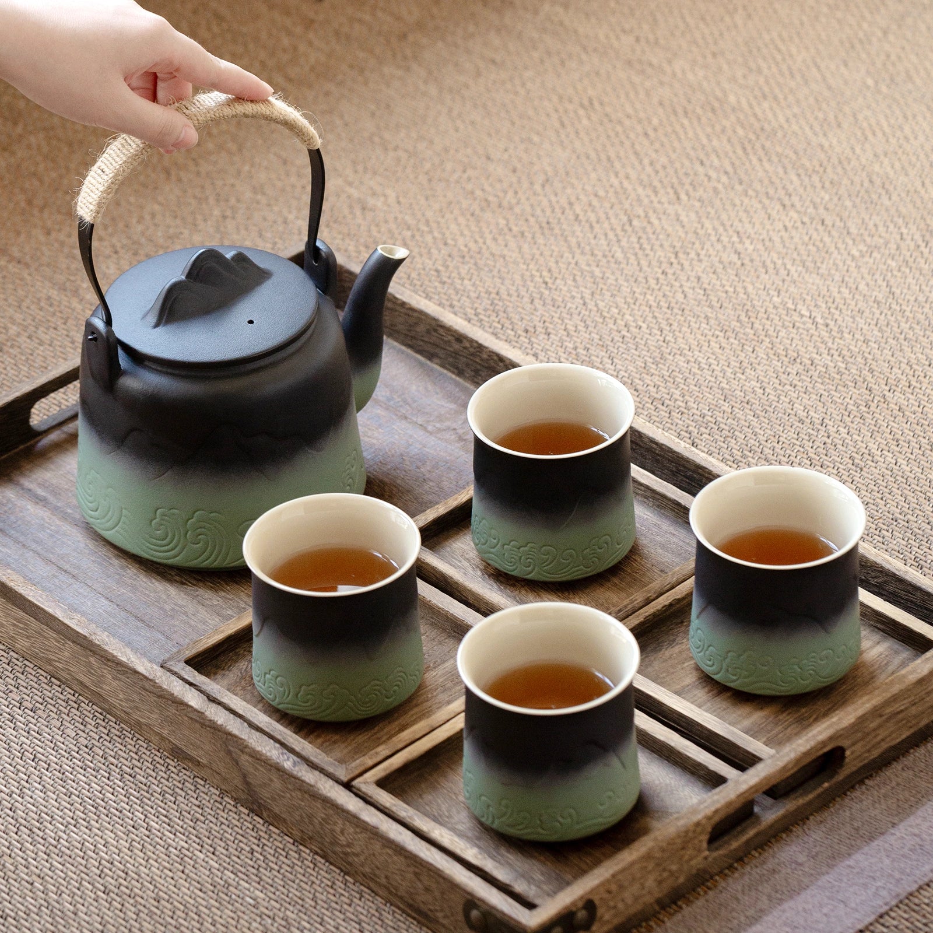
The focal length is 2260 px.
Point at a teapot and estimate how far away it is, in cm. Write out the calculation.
Location: (221, 372)
Edges: (176, 563), (277, 100)
Apparent span = √((277 - 176)² + (563 - 100)²) = 474 px
True span ≈ 20.7 cm
Distance = focal length · true span / apparent span = 2260 · 20.7 / 474 = 98.7 cm
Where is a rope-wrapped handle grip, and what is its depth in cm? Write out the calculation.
Location: (200, 116)
Edges: (82, 186), (323, 165)
Apparent span = √((323 - 82)² + (186 - 165)²) = 242 px
True span ≈ 10.4 cm
Distance = focal length · true span / apparent span = 2260 · 10.4 / 242 = 97.1 cm
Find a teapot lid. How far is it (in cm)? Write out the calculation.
Location: (211, 306)
Edges: (110, 312), (317, 298)
Apparent span = √((317 - 110)² + (312 - 298)²) = 207 px
True span ≈ 9.1 cm
Distance = focal length · true span / apparent span = 2260 · 9.1 / 207 = 99.4 cm
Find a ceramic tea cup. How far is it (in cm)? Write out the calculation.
Location: (549, 743)
Edges: (547, 603), (553, 839)
Apparent span = √((553 - 547)² + (839 - 603)²) = 236 px
True span ≈ 9.0 cm
Distance = focal length · true span / apparent span = 2260 · 9.0 / 236 = 86.2 cm
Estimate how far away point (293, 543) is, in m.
0.937
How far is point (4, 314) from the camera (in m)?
1.286
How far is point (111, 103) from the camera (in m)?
0.944
